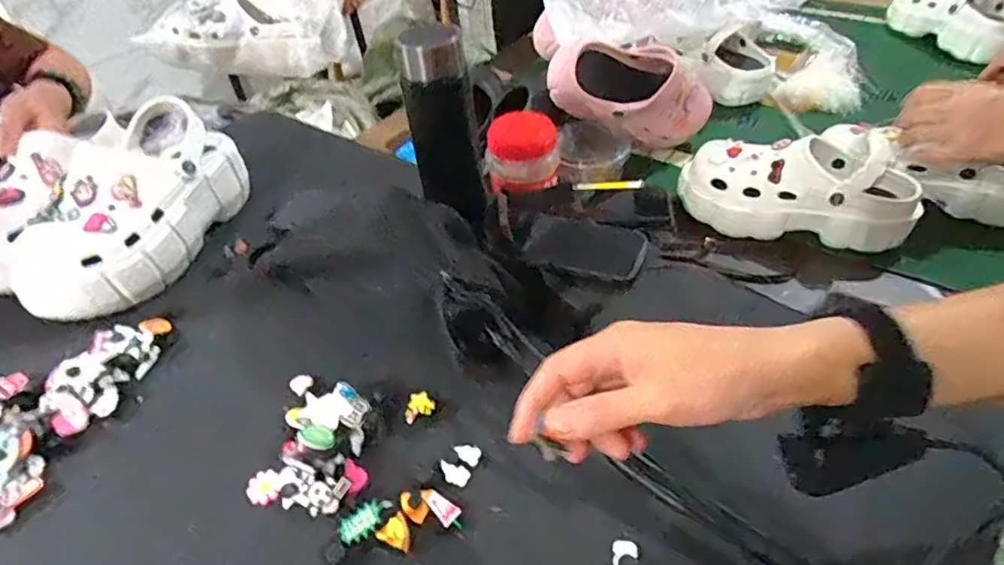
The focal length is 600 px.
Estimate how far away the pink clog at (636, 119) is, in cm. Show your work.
Opposite edges: (554, 53), (709, 119)
True size ≈ 24.5 cm
Size in the image = √((709 − 554)² + (119 − 53)²) = 168 px
Distance from the camera = focal length × true size / size in the image = 600 × 24.5 / 168 = 87.5 cm
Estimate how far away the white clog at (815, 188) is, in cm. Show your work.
Opposite edges: (677, 179), (924, 207)
True size ≈ 30.8 cm
Size in the image = √((924 − 677)² + (207 − 179)²) = 249 px
Distance from the camera = focal length × true size / size in the image = 600 × 30.8 / 249 = 74.2 cm
